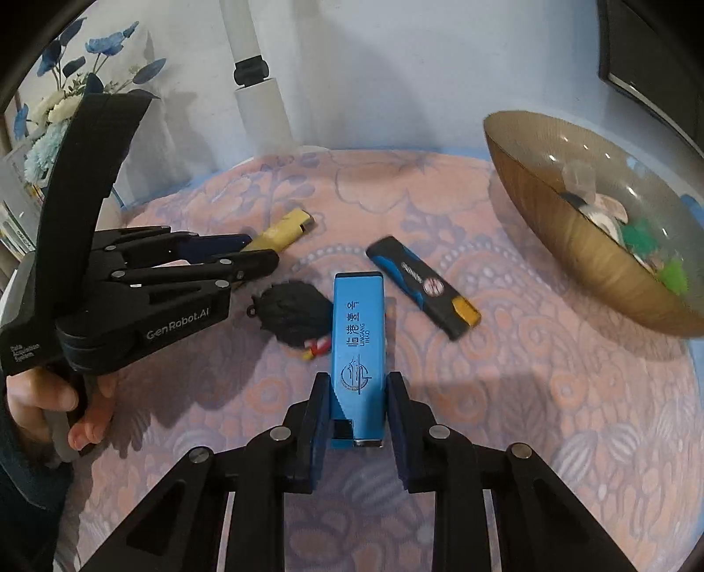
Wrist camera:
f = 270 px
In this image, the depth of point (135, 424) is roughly 12 centimeters.
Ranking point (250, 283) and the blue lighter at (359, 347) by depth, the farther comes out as point (250, 283).
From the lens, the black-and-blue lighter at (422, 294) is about 14 centimeters away.
